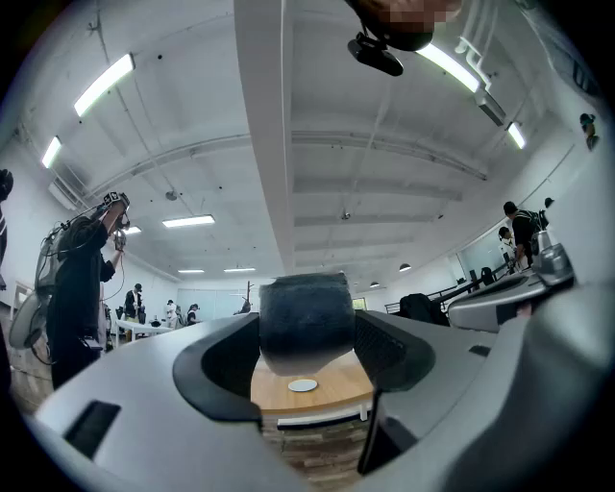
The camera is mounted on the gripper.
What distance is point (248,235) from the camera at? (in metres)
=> That's 4.704 metres.
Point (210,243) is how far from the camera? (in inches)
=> Maybe 190.3 inches.
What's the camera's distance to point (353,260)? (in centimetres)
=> Depth: 716.0 centimetres.
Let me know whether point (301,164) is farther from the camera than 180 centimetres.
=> yes
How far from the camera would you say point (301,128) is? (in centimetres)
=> The camera is 180.8 centimetres from point (301,128).
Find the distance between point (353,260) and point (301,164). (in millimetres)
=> 5666 millimetres
